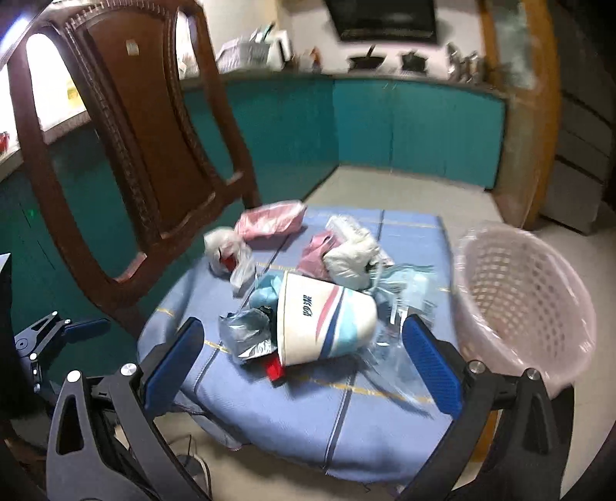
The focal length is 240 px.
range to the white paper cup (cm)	19.2
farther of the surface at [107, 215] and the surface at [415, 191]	surface at [415, 191]
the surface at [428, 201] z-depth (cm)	129.2
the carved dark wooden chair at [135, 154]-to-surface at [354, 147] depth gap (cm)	142.6
